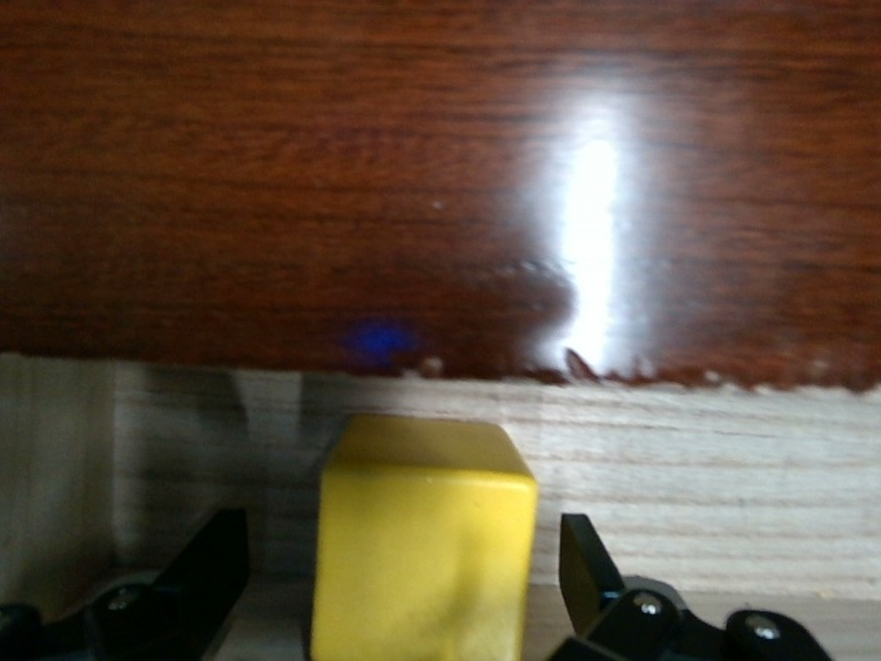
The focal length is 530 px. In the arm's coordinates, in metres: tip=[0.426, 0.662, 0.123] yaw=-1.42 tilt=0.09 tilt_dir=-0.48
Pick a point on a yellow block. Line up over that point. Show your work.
Yellow block: at (427, 522)
Where the gripper would land: (408, 526)
Offset right in the image ≈ 0.005 m
Offset up in the image ≈ 0.017 m
Image right, in the arm's axes = (cos(yaw), sin(yaw)) = (cos(-1.42), sin(-1.42)) = (0.150, -0.989)
Image up, in the arm's axes = (-sin(yaw), cos(yaw)) = (0.989, 0.150)
Move = offset right × image right + offset up × image up = 0.005 × (0.150, -0.989) + 0.017 × (0.989, 0.150) = (0.018, -0.002) m
Target = tip + move = (0.426, 0.662) + (0.018, -0.002) = (0.444, 0.660) m
Distance to move = √(0.018² + (-0.002)²) = 0.018 m
Lined up to begin with (within 0.02 m)? 0.018 < 0.02, so yes
